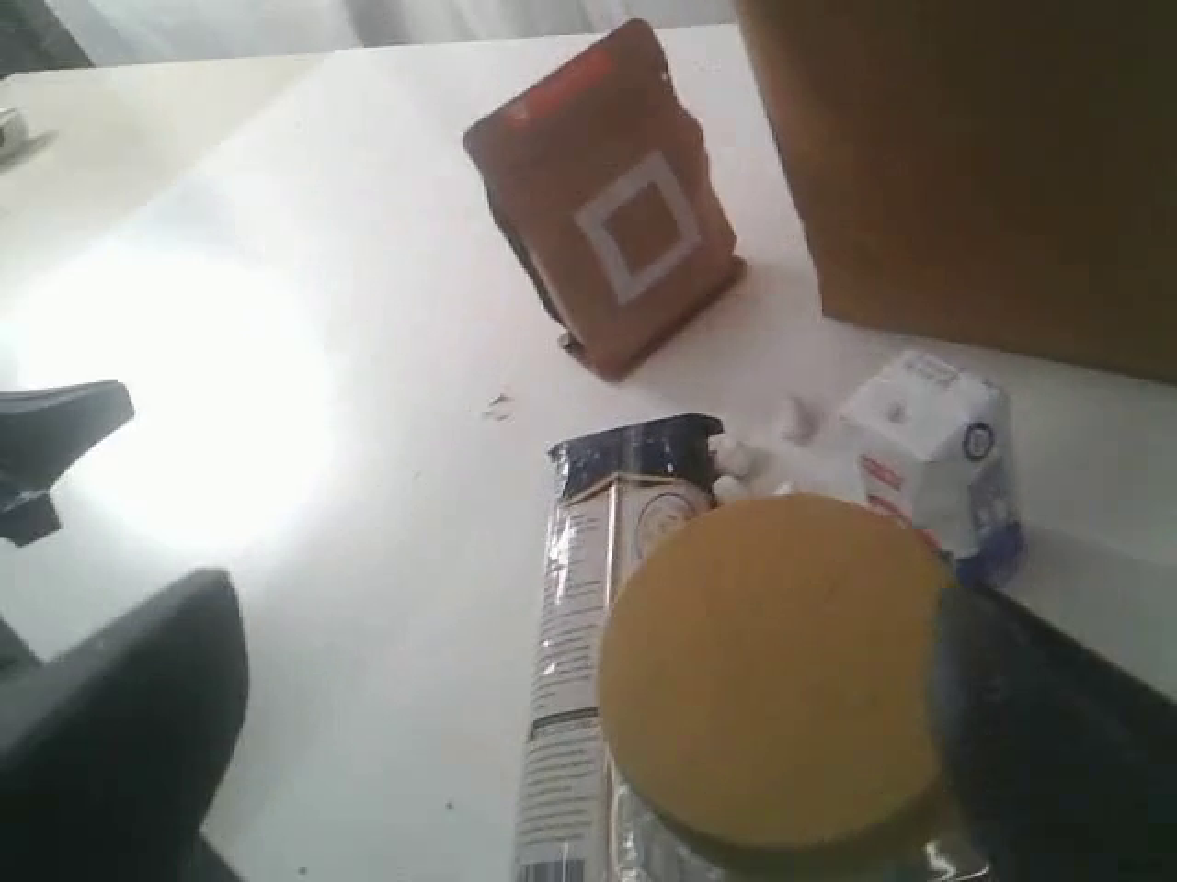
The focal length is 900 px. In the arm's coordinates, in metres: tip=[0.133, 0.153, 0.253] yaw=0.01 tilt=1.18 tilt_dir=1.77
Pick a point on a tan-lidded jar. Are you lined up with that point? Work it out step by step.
Tan-lidded jar: pixel (773, 682)
Going straight down, the gripper lands at: (773, 875)
Error right in the picture ≈ 0.005 m
Error up in the picture ≈ 0.040 m
Picture right, in the arm's axes = (cos(yaw), sin(yaw)) = (cos(0.01), sin(0.01)) = (1.000, 0.010)
Picture up, in the arm's axes = (-sin(yaw), cos(yaw)) = (-0.010, 1.000)
Move = error right × picture right + error up × picture up = 0.005 × (1.000, 0.010) + 0.040 × (-0.010, 1.000) = (0.005, 0.040) m
Goal = tip + move = (0.133, 0.153) + (0.005, 0.040) = (0.138, 0.193) m
Length of the move = √(0.005² + 0.040²) = 0.040 m
Lined up (within 0.02 m)? 0.040 ≥ 0.02, so no
